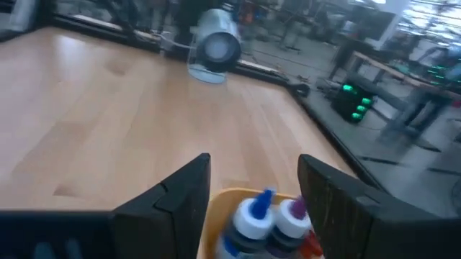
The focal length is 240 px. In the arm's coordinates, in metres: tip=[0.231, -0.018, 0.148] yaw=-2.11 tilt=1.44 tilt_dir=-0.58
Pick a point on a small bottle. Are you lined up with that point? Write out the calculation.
Small bottle: pixel (248, 227)
Going straight down, the gripper lands: below the picture
Gap right in the picture ≈ 0.025 m
Gap up in the picture ≈ 0.029 m
Picture right, in the arm's axes = (cos(yaw), sin(yaw)) = (cos(-2.11), sin(-2.11)) = (-0.513, -0.858)
Picture up, in the arm's axes = (-sin(yaw), cos(yaw)) = (0.858, -0.513)
Move = gap right × picture right + gap up × picture up = 0.025 × (-0.513, -0.858) + 0.029 × (0.858, -0.513) = (0.012, -0.036) m
Goal = tip + move = (0.231, -0.018) + (0.012, -0.036) = (0.243, -0.054) m
Distance to move = √(0.012² + (-0.036)²) = 0.038 m
Lined up (within 0.02 m)? 0.038 ≥ 0.02, so no
